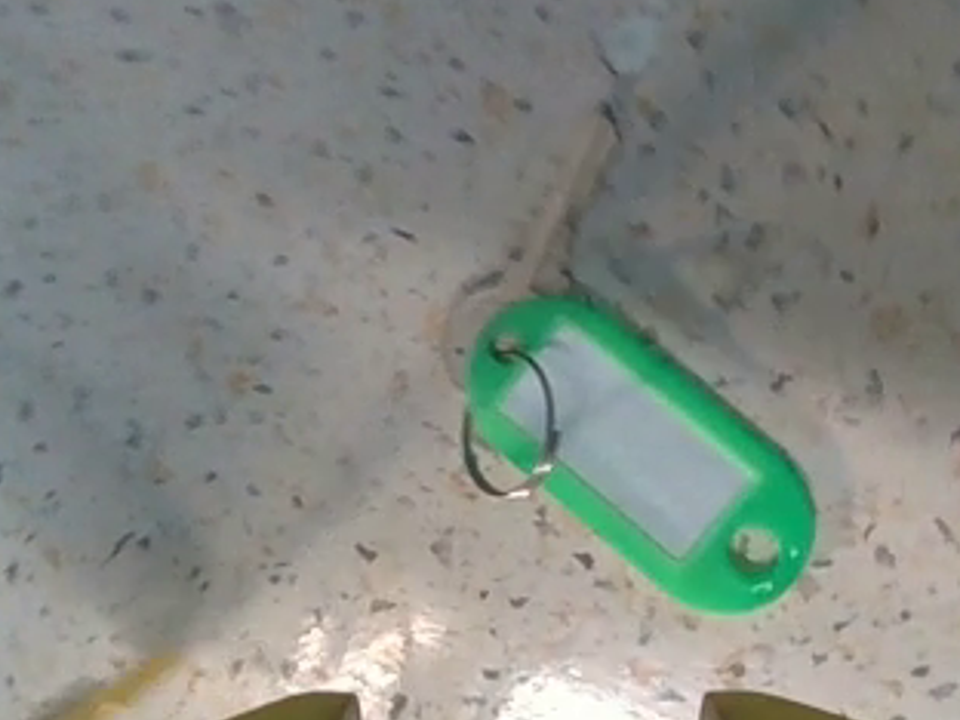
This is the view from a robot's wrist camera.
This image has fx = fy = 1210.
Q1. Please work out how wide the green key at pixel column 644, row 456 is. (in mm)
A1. Close to 24 millimeters.

